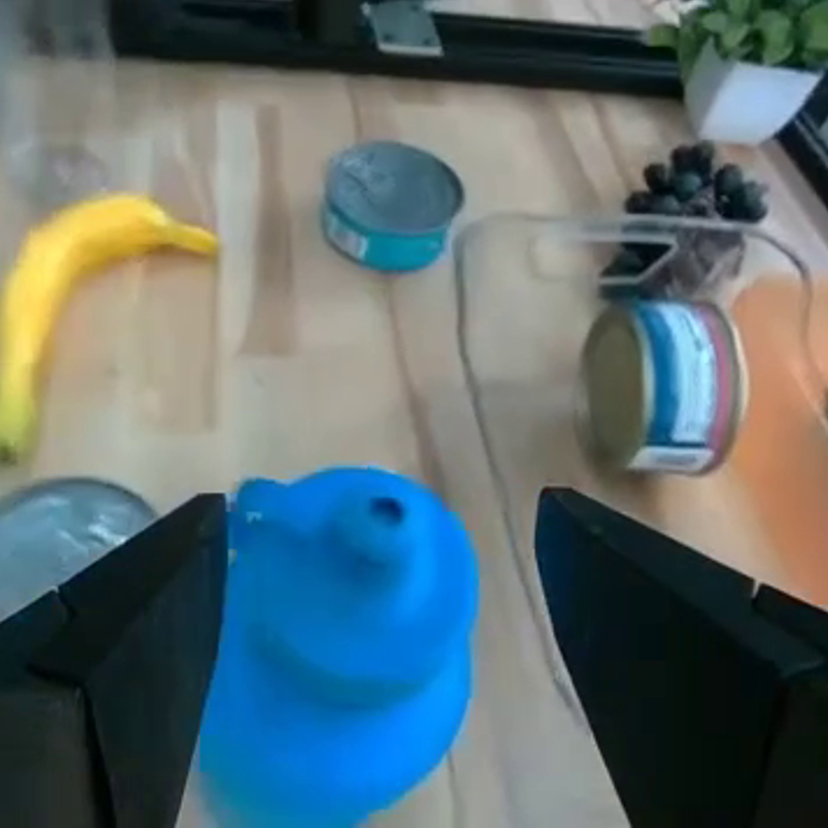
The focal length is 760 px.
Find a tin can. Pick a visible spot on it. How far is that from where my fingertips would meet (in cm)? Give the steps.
Where the fingertips would meet: pixel (400, 533), depth ≈ 10.9 cm
Tin can: pixel (394, 191), depth ≈ 45.4 cm
Forward = object depth - fingertip depth = 45.4 - 10.9 = 34.5 cm
Right of the fingertips ≈ 3.0 cm
Down from the fingertips ≈ -14.5 cm
Distance = √(forward² + right² + down²) = √(34.5² + 3.0² + (-14.5)²) = 37.5 cm
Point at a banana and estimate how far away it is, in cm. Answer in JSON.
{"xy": [110, 226], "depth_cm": 41.1}
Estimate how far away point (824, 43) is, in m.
0.488
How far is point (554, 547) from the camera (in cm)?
10.0
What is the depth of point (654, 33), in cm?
56.1
